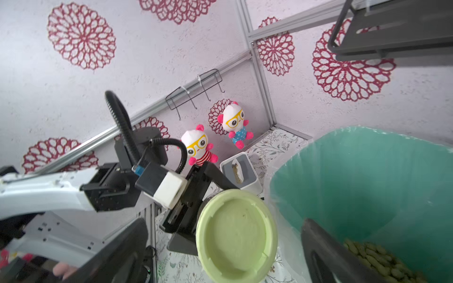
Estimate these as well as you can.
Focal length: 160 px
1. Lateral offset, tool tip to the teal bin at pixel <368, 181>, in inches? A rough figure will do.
10 to the right
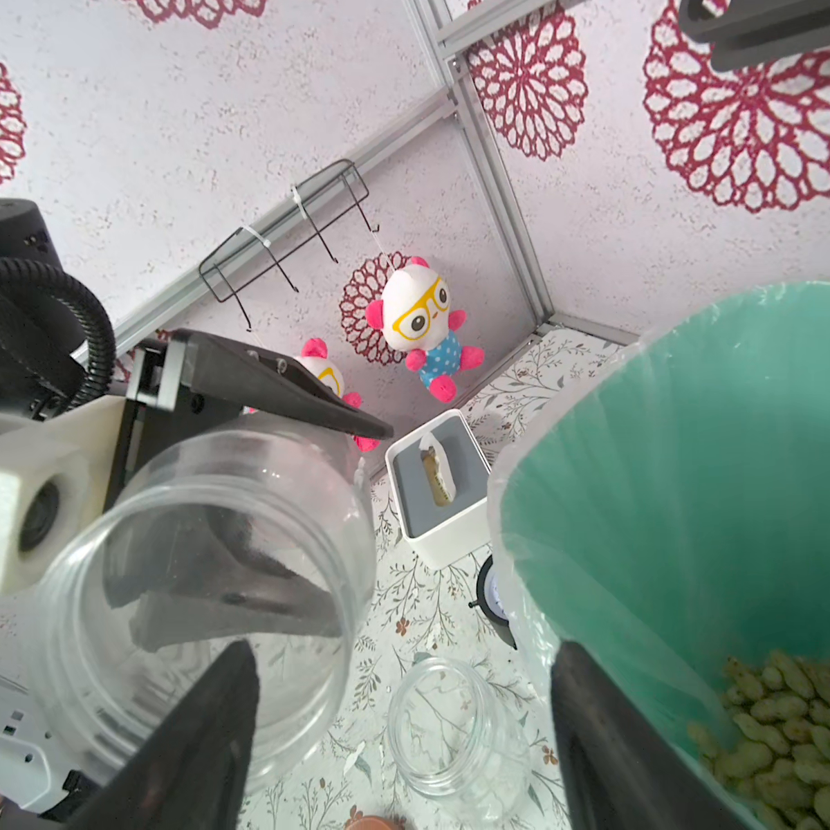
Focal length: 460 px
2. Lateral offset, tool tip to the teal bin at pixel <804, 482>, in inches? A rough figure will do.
9 to the right
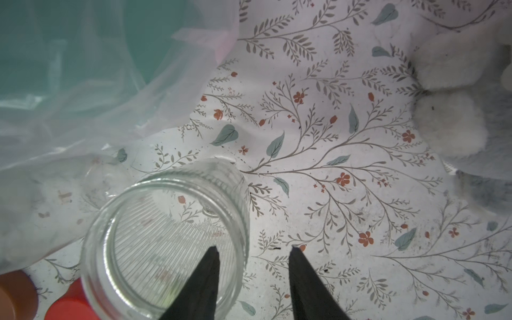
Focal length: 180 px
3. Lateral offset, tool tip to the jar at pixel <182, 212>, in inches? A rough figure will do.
3 to the left
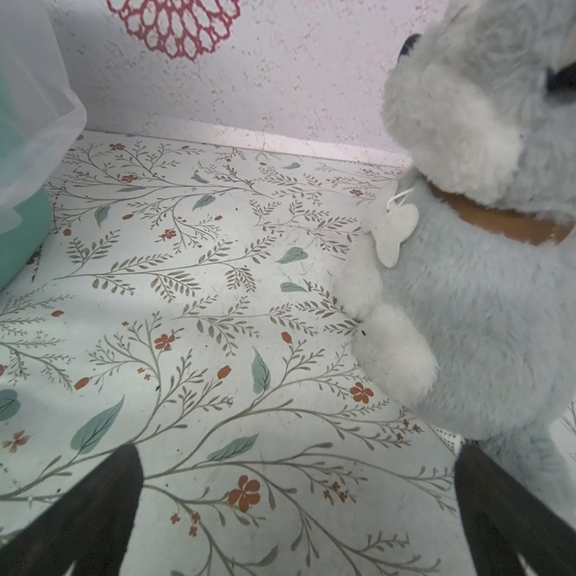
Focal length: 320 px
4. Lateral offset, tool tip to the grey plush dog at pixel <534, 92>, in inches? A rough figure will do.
3 to the right
